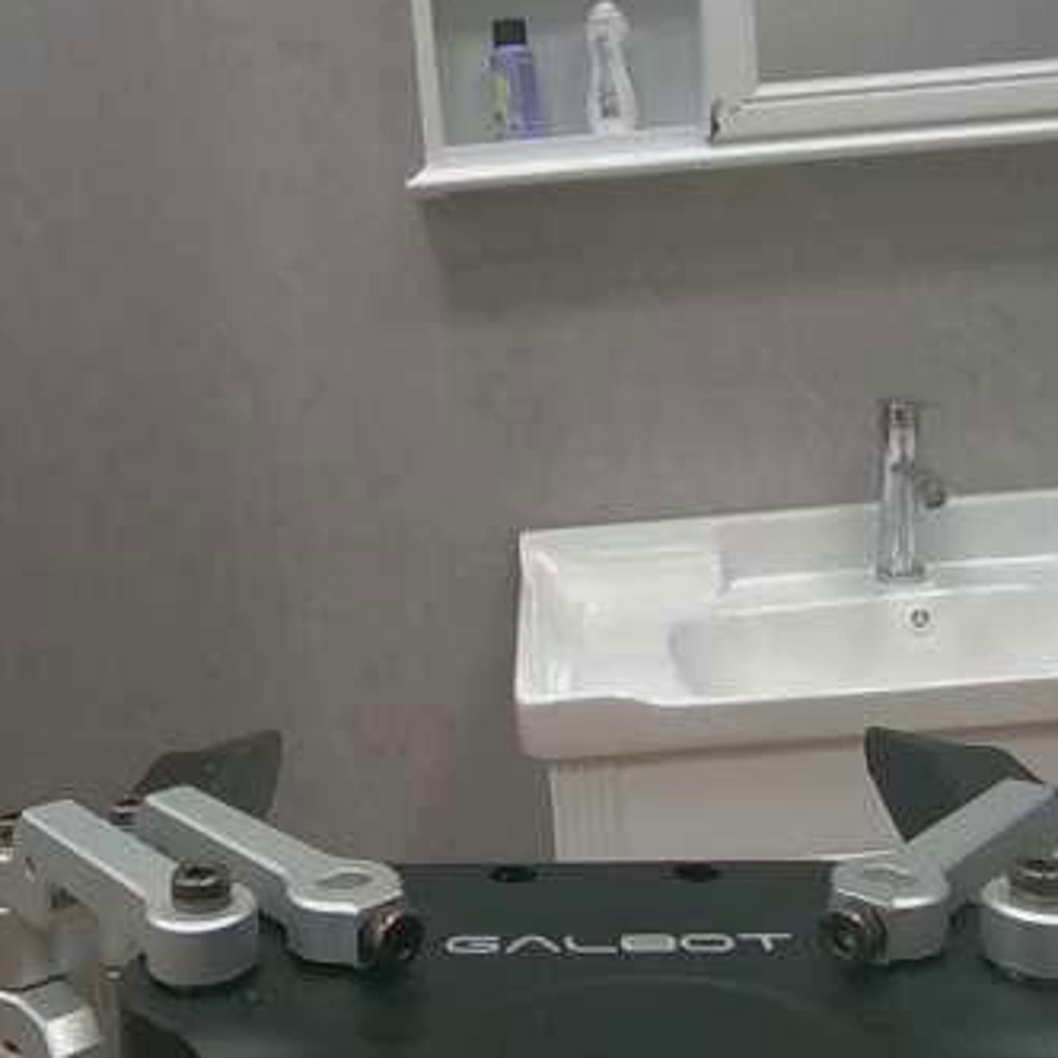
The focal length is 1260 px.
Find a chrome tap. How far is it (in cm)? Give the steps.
Location: (906, 495)
Opposite edges: (907, 582), (914, 404)
Size in pixels = sqrt((914 - 907)^2 + (582 - 404)^2) = 178 px
True size ≈ 18.7 cm
Depth = focal length * true size / size in pixels = 1260 * 18.7 / 178 = 132.4 cm
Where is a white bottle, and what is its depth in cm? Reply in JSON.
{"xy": [610, 97], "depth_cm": 122.9}
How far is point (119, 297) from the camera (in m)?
1.35
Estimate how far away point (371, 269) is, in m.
1.34
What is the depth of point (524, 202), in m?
1.32
